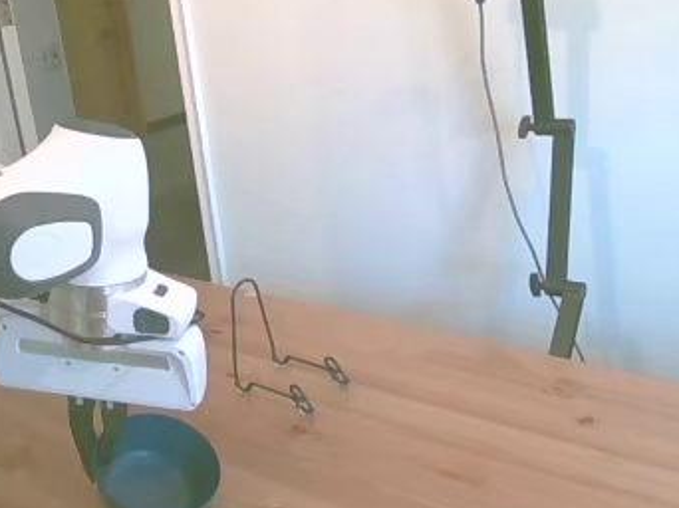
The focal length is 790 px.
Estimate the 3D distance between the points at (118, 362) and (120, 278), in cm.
8.9
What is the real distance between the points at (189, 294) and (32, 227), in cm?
18.3
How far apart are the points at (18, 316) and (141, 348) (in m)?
0.116
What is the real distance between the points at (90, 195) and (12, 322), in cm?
16.7
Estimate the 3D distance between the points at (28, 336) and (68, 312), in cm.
7.0
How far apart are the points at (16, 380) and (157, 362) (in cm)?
13.7
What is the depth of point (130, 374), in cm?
70.4
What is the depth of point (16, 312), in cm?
71.1
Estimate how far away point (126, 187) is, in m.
0.647
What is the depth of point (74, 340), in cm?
69.2
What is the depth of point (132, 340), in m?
0.682
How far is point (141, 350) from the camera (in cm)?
69.9
